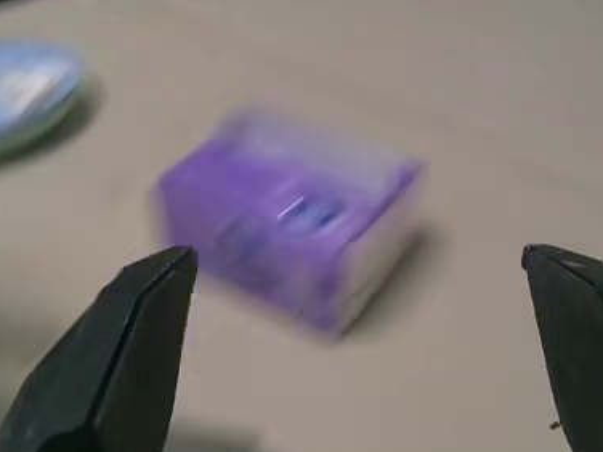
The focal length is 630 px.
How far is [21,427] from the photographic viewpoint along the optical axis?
0.248 ft

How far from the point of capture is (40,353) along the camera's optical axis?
0.328m

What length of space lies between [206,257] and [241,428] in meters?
0.102

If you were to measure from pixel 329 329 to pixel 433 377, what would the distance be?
0.189 feet

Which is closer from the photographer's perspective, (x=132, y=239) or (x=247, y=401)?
(x=247, y=401)

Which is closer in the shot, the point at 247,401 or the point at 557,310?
the point at 557,310

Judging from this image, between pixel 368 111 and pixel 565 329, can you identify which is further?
pixel 368 111

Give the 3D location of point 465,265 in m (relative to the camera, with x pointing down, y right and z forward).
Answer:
(0.024, 0.100, 0.387)

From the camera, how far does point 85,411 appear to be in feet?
0.254

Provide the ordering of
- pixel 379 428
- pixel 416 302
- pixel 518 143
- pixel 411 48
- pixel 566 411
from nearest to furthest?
pixel 566 411 → pixel 379 428 → pixel 416 302 → pixel 518 143 → pixel 411 48

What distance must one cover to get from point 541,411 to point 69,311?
0.252m

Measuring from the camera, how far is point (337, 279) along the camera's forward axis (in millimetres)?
311

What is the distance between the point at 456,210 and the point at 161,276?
349 mm

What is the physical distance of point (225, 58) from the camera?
639 mm

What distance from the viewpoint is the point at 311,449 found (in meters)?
0.284

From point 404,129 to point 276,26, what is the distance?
10.39 inches

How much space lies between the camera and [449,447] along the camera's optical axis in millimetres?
286

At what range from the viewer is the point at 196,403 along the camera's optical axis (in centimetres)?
30.3

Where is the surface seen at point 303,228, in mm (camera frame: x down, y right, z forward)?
(1, 1, 312)

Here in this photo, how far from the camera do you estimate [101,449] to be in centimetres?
7.8

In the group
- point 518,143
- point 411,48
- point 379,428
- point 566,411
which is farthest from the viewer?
point 411,48

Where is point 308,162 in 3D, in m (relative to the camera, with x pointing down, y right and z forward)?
(-0.035, 0.004, 0.346)

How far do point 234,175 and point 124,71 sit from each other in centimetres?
32.6
